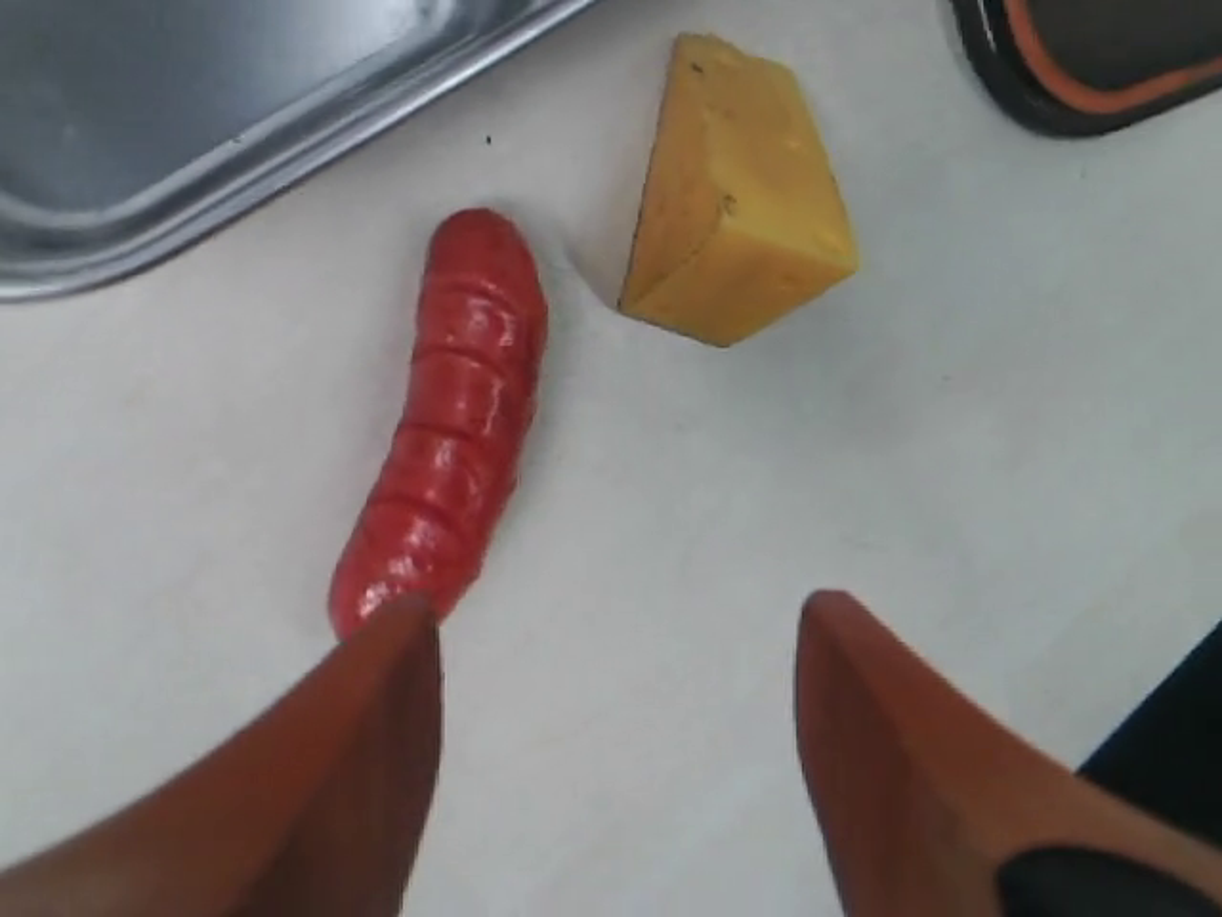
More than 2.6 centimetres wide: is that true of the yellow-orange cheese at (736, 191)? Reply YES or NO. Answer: YES
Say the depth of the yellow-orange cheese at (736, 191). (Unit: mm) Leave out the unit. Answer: 190
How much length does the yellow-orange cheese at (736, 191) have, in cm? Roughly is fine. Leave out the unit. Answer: 7
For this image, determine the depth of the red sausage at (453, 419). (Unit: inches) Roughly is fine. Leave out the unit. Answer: 7
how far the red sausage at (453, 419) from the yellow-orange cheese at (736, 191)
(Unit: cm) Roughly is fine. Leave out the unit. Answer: 7
